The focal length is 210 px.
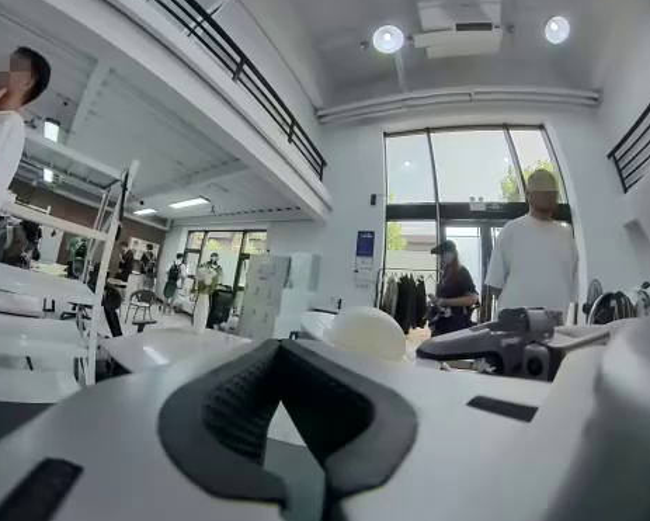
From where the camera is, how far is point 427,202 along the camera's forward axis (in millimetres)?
3890

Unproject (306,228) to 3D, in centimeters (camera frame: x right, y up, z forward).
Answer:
(-36.4, 66.2, 434.0)

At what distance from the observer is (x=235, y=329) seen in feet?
13.890

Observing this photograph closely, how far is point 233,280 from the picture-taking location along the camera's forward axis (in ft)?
16.606

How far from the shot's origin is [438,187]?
388.9 cm

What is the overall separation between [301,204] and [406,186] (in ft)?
7.161

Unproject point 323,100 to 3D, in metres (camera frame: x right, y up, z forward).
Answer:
(0.112, 3.483, 3.977)

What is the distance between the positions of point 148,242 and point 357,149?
607.8 cm

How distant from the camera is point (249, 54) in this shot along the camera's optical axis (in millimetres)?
2153

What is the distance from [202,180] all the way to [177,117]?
4.120 ft

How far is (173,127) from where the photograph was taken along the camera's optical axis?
5.976 feet

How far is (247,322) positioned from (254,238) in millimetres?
2154

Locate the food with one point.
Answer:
(365,333)

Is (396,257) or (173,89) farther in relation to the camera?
(396,257)

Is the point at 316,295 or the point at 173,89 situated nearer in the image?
the point at 173,89

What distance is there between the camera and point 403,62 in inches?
130.25

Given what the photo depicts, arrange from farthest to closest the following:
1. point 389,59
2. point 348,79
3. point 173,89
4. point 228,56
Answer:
point 348,79
point 389,59
point 228,56
point 173,89

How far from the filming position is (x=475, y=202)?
140.46 inches
